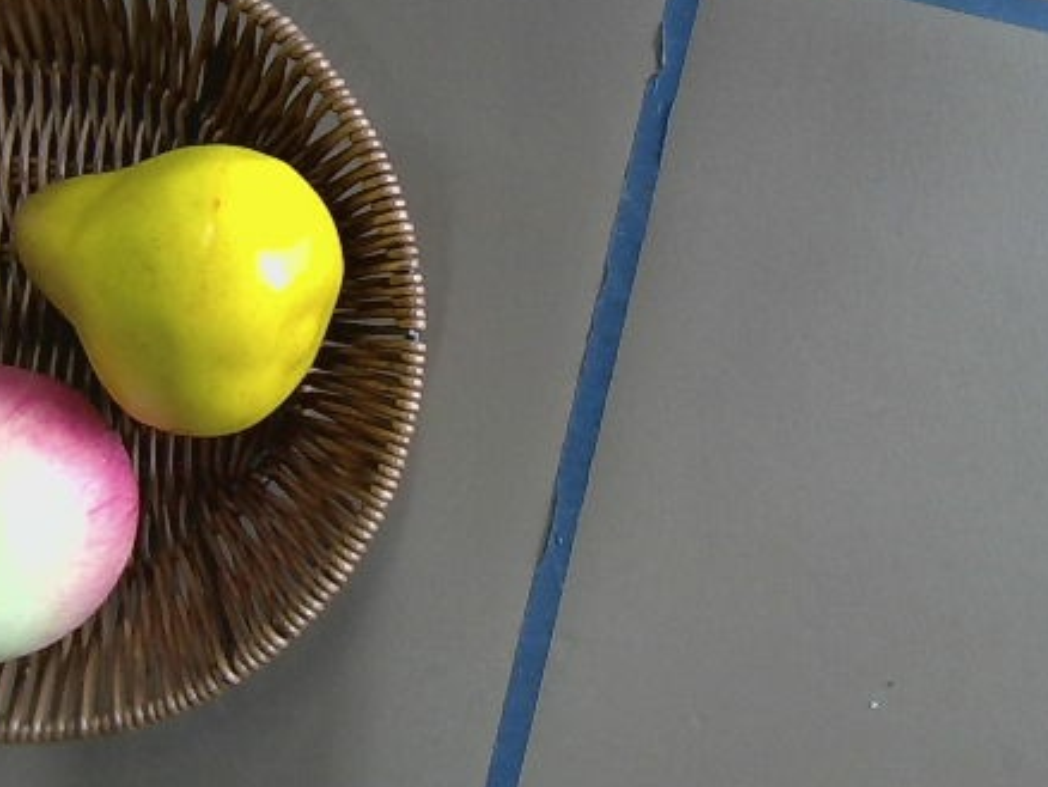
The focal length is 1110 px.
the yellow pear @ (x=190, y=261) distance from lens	268 mm.
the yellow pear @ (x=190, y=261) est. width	72 mm.
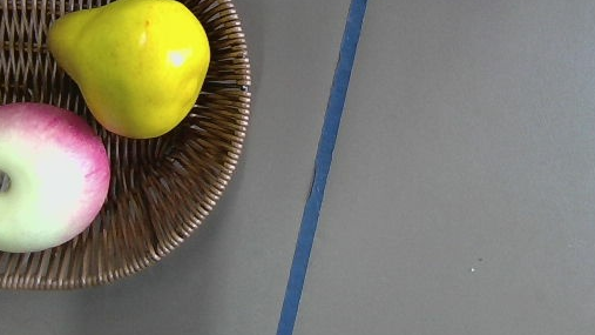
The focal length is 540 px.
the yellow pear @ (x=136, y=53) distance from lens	266 mm.
